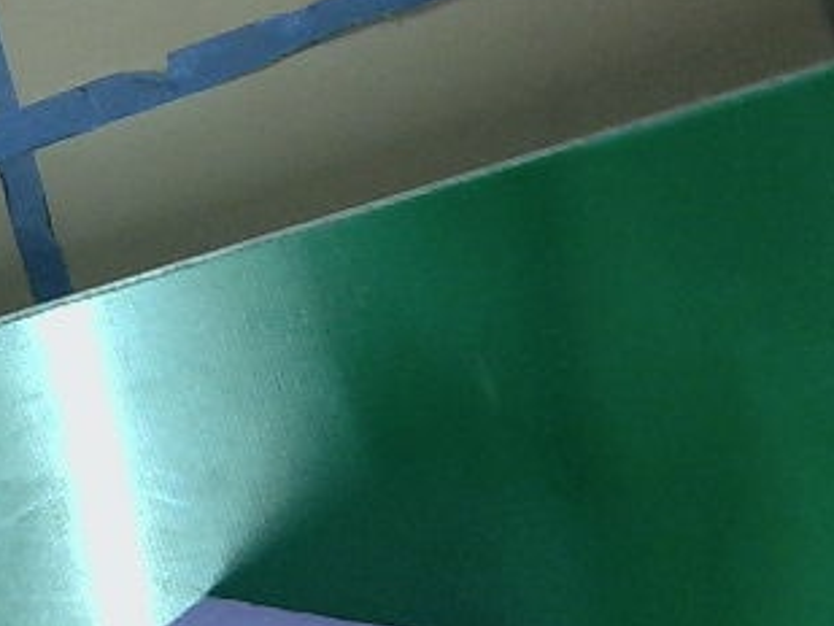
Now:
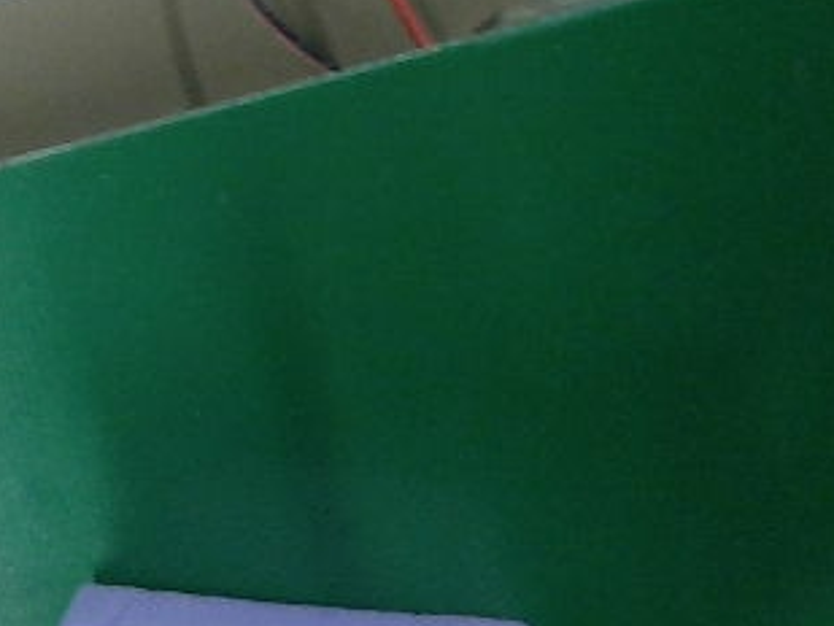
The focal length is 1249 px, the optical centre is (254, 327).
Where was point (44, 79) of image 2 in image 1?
[677, 21]
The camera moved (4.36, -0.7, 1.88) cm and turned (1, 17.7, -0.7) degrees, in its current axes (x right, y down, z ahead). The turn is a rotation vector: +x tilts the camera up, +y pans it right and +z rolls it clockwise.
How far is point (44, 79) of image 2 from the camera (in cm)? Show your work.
In image 1: (677, 21)
Lens distortion: small
With the camera's turn undone = (677, 21) rotated by (-1, -17.7, 0.7) degrees = (278, 62)
Disparity in x = 278 − 44 = 234 px
Pixels from centre = 278 − 254 = 24 px
Depth = (focal length × move right − pixels from centre × move ahead) / disparity = (1249 × 4.36 − 24 × 1.88) / 234 = (5445.64 − 45.12) / 234 = 5400.52 / 234 = 23.1 cm
